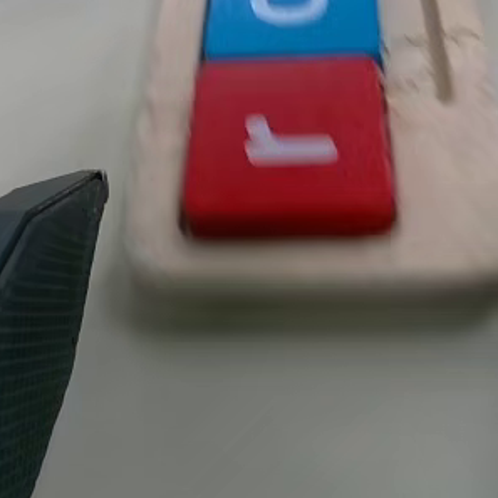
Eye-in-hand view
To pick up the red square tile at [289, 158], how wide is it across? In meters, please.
0.028 meters
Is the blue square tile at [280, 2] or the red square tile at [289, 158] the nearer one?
the red square tile
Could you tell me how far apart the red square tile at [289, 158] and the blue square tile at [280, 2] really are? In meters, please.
0.033 meters
